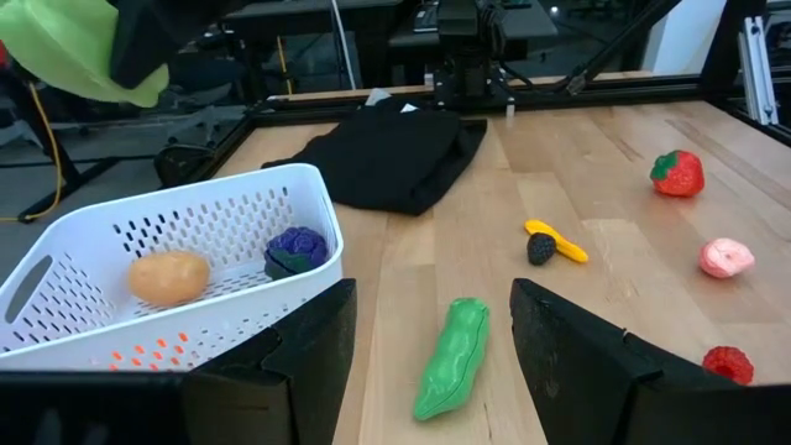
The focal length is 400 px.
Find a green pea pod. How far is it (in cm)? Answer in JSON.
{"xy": [454, 364], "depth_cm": 23.0}
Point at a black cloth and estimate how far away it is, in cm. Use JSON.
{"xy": [391, 158], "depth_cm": 48.2}
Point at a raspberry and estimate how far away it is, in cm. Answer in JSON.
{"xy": [726, 360], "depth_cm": 22.7}
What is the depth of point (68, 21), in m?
0.17
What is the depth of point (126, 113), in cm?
325.0
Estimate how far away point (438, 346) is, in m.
0.24
